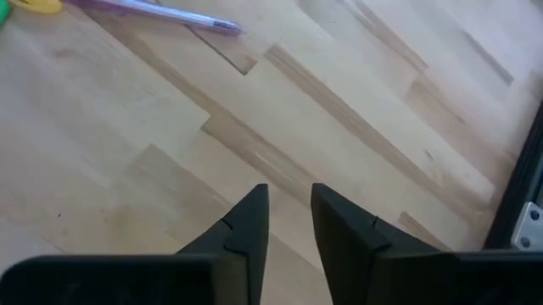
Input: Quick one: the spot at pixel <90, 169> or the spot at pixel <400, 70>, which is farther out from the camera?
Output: the spot at pixel <400, 70>
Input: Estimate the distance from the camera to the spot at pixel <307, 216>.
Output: about 227 millimeters
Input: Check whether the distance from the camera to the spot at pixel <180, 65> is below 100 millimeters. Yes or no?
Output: no
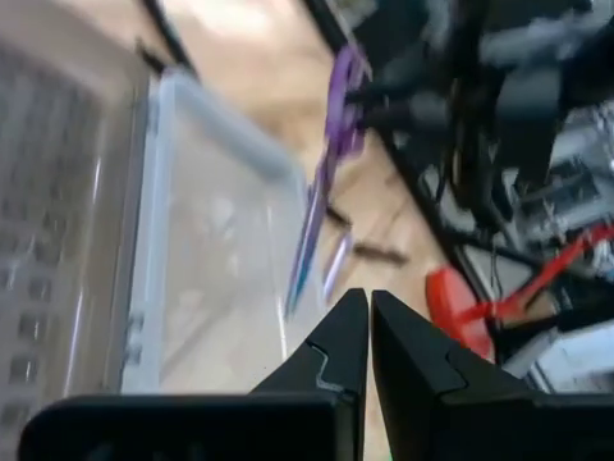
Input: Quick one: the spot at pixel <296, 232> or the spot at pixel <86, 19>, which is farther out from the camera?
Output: the spot at pixel <296, 232>
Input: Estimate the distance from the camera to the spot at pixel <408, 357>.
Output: about 69 millimeters
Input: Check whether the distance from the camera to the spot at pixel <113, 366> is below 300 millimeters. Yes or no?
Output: yes
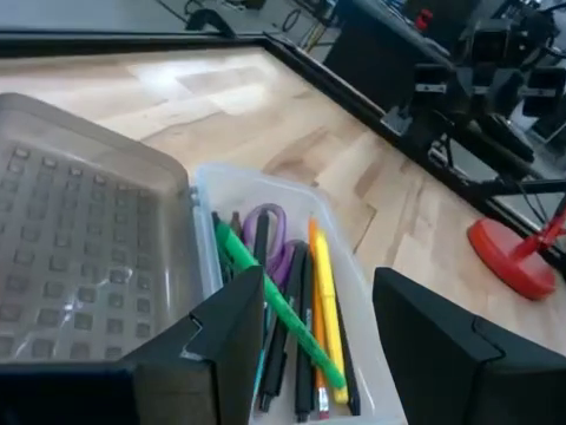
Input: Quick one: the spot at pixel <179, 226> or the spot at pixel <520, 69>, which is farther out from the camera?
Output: the spot at pixel <520, 69>
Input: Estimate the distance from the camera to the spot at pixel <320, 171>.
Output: about 496 millimeters
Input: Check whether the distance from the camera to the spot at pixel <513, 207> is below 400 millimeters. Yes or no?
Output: no
